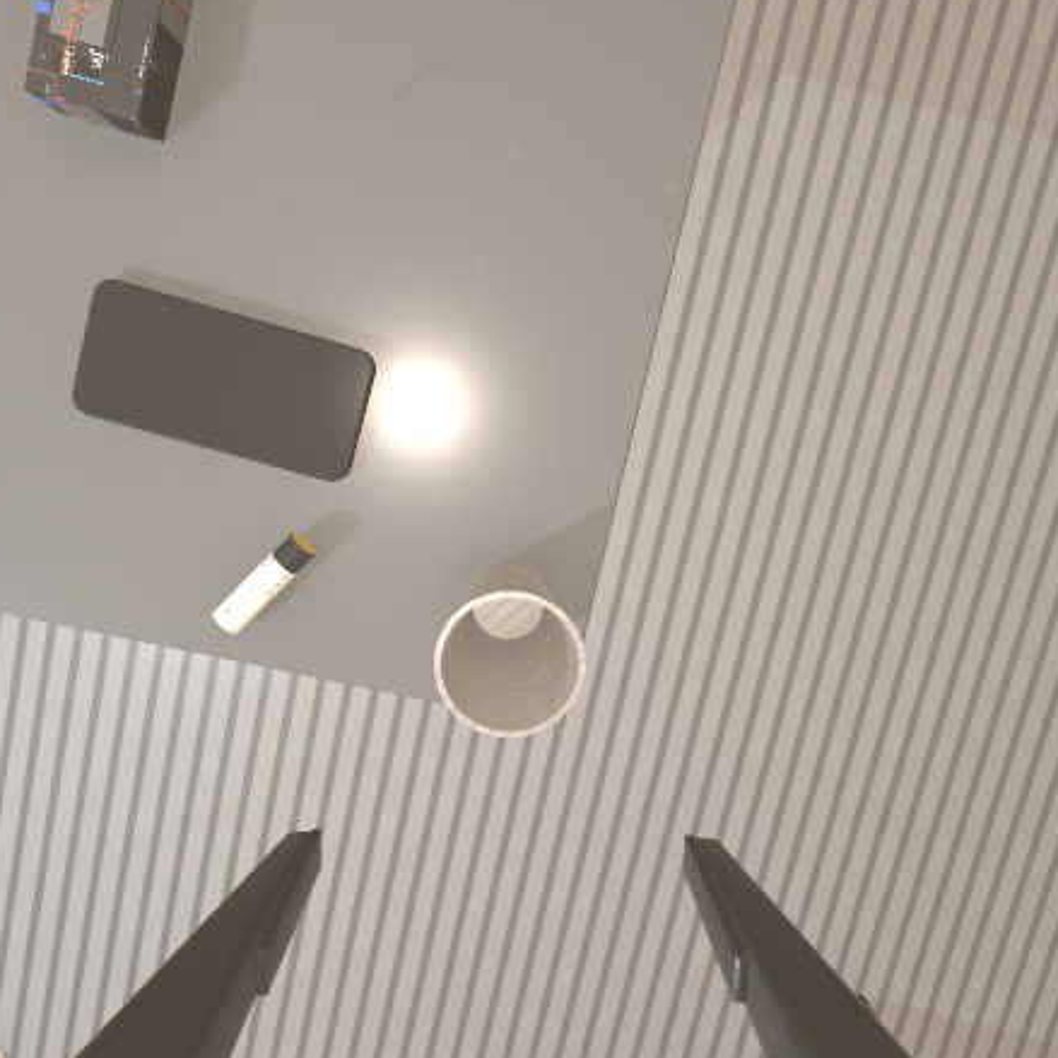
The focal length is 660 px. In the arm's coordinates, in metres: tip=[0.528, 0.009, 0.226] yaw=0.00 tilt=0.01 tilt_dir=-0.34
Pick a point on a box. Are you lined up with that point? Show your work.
Box: at (116, 15)
Going straight down, the gripper lands at: (502, 588)
Offset right in the image ≈ -0.195 m
Offset up in the image ≈ 0.278 m
Image right, in the arm's axes = (cos(yaw), sin(yaw)) = (cos(0.00), sin(0.00)) = (1.000, 0.000)
Image up, in the arm's axes = (-sin(yaw), cos(yaw)) = (0.000, 1.000)
Move = offset right × image right + offset up × image up = -0.195 × (1.000, 0.000) + 0.278 × (0.000, 1.000) = (-0.195, 0.278) m
Target = tip + move = (0.528, 0.009) + (-0.195, 0.278) = (0.333, 0.287) m
Distance to move = √((-0.195)² + 0.278²) = 0.340 m
Lined up (within 0.02 m)? 0.340 ≥ 0.02, so no
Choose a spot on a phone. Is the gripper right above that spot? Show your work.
Phone: at (222, 381)
Going straight down, the gripper lands at: (502, 588)
Offset right in the image ≈ -0.157 m
Offset up in the image ≈ 0.099 m
Image right, in the arm's axes = (cos(yaw), sin(yaw)) = (cos(0.00), sin(0.00)) = (1.000, 0.000)
Image up, in the arm's axes = (-sin(yaw), cos(yaw)) = (0.000, 1.000)
Move = offset right × image right + offset up × image up = -0.157 × (1.000, 0.000) + 0.099 × (0.000, 1.000) = (-0.157, 0.099) m
Target = tip + move = (0.528, 0.009) + (-0.157, 0.099) = (0.371, 0.108) m
Distance to move = √((-0.157)² + 0.099²) = 0.186 m
Lined up (within 0.02 m)? 0.186 ≥ 0.02, so no
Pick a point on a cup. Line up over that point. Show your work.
Cup: at (509, 656)
Going straight down, the gripper lands at: (502, 588)
Offset right in the image ≈ 0.005 m
Offset up in the image ≈ -0.050 m
Image right, in the arm's axes = (cos(yaw), sin(yaw)) = (cos(0.00), sin(0.00)) = (1.000, 0.000)
Image up, in the arm's axes = (-sin(yaw), cos(yaw)) = (0.000, 1.000)
Move = offset right × image right + offset up × image up = 0.005 × (1.000, 0.000) + (-0.050) × (0.000, 1.000) = (0.005, -0.050) m
Target = tip + move = (0.528, 0.009) + (0.005, -0.050) = (0.533, -0.041) m
Distance to move = √(0.005² + (-0.050)²) = 0.050 m
Already lined up (within 0.02 m)? 0.050 ≥ 0.02, so no
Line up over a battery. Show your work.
Battery: at (263, 584)
Going straight down, the gripper lands at: (502, 588)
Offset right in the image ≈ -0.133 m
Offset up in the image ≈ -0.013 m
Image right, in the arm's axes = (cos(yaw), sin(yaw)) = (cos(0.00), sin(0.00)) = (1.000, 0.000)
Image up, in the arm's axes = (-sin(yaw), cos(yaw)) = (0.000, 1.000)
Move = offset right × image right + offset up × image up = -0.133 × (1.000, 0.000) + (-0.013) × (0.000, 1.000) = (-0.133, -0.013) m
Target = tip + move = (0.528, 0.009) + (-0.133, -0.013) = (0.395, -0.004) m
Distance to move = √((-0.133)² + (-0.013)²) = 0.134 m
Already lined up (within 0.02 m)? 0.134 ≥ 0.02, so no
